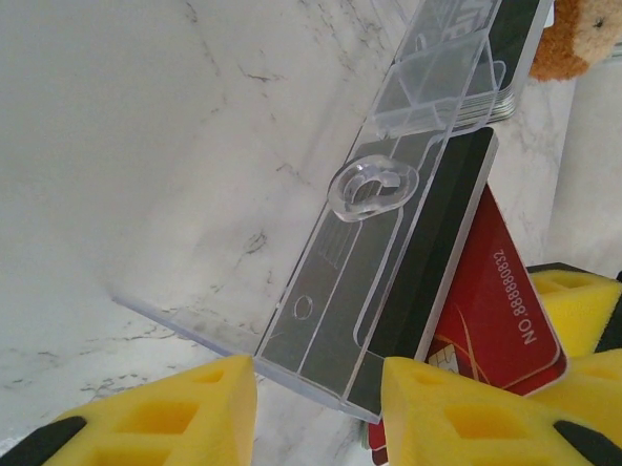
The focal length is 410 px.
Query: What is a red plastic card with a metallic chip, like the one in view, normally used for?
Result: Making payments or identifying its holder.
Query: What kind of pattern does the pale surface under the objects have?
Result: It has a marble-like pattern with thin grey veins.
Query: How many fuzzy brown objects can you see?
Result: Just one.
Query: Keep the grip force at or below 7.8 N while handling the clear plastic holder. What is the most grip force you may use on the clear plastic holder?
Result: I may use at most 7.8 N of grip force on it.
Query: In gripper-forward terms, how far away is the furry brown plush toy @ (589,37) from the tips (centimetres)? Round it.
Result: 34
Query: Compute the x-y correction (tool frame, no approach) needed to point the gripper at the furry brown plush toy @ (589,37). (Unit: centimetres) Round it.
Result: 24 right and 6 up
